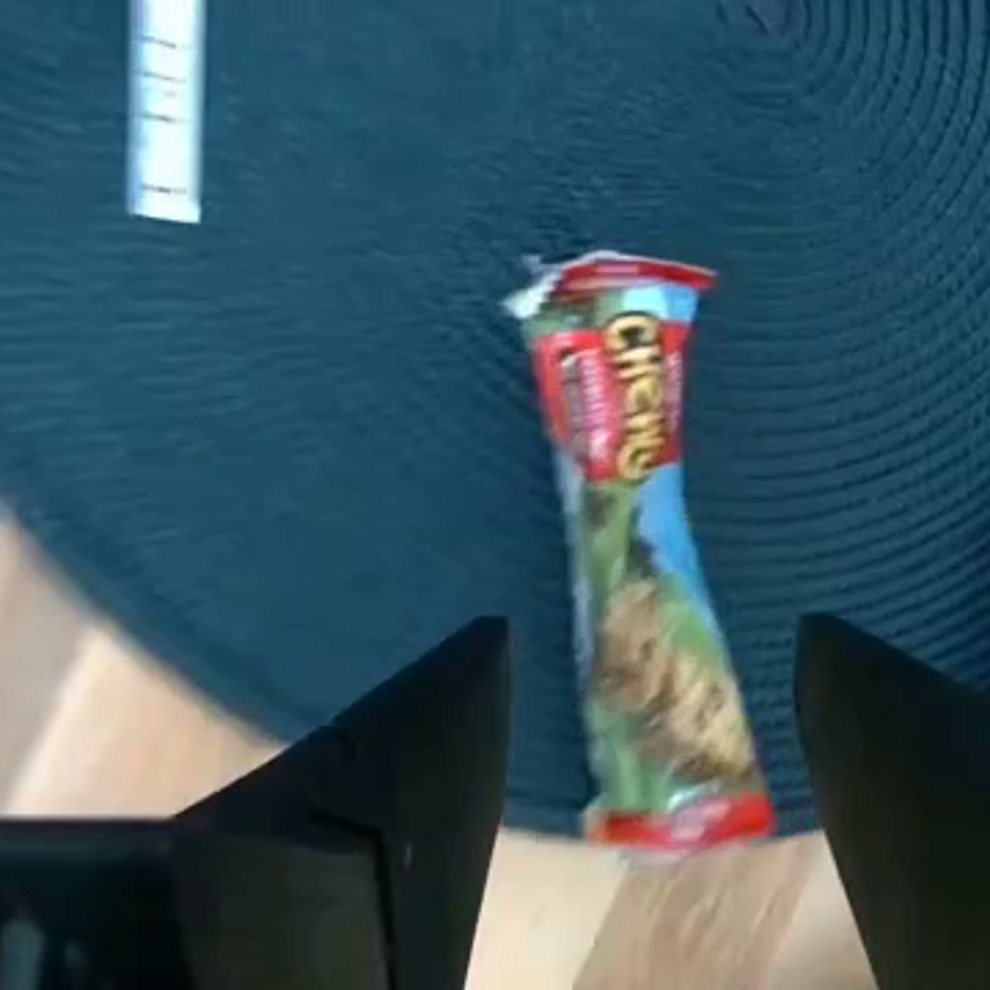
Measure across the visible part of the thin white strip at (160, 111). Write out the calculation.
Physical size ≈ 1.4 cm
Endpoints: (127, 111), (202, 111)
Size in pixels = 202 - 127 = 75 px
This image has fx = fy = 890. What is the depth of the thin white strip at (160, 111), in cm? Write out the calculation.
Distance from the camera = focal length · physical size / size in pixels = 890 · 1.4 / 75 = 16.6 cm
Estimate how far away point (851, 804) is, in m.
0.09
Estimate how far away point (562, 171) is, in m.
0.20
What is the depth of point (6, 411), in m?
0.18
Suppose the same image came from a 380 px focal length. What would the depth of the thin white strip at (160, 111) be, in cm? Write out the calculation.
Distance from the camera = focal length · physical size / size in pixels = 380 · 1.4 / 75 = 7.1 cm
